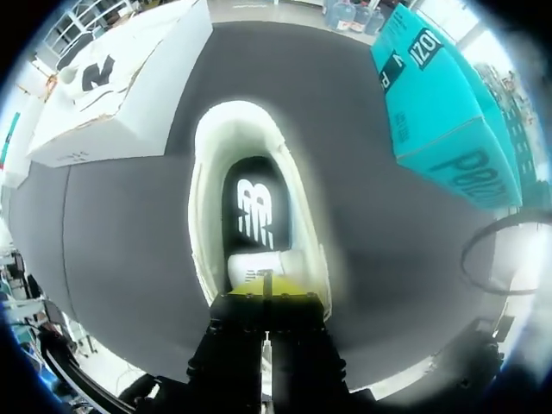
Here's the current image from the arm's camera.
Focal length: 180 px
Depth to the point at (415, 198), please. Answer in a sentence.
Its depth is about 20.8 centimeters.

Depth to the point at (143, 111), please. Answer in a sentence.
Its depth is about 13.2 centimeters.

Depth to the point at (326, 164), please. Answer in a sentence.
Its depth is about 20.3 centimeters.

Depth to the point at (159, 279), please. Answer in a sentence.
Its depth is about 18.0 centimeters.

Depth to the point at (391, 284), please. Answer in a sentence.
Its depth is about 19.5 centimeters.

